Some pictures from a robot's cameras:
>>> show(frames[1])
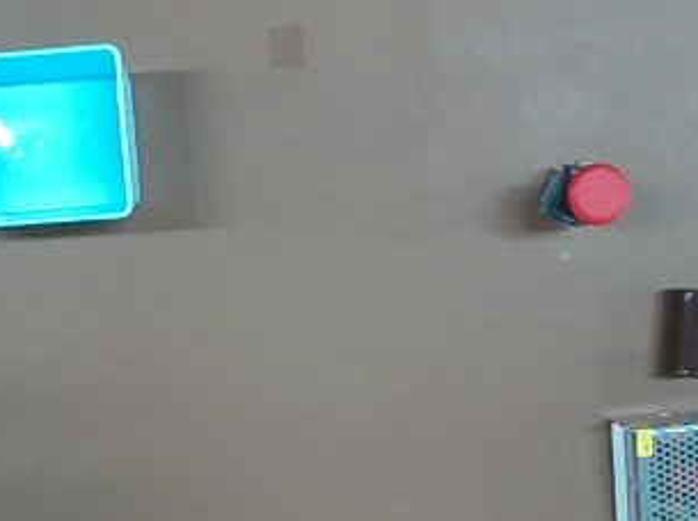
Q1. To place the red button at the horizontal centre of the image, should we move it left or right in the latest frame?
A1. Left.

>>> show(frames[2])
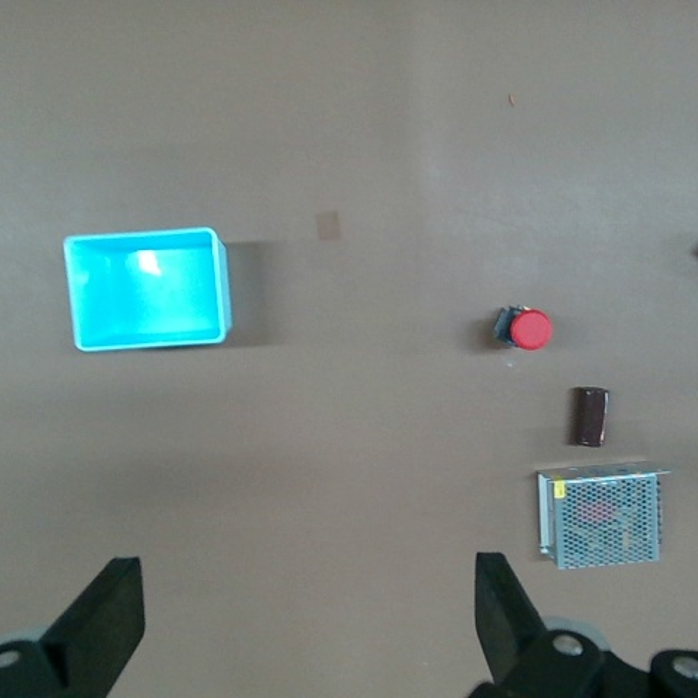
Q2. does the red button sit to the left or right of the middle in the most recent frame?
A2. Right.

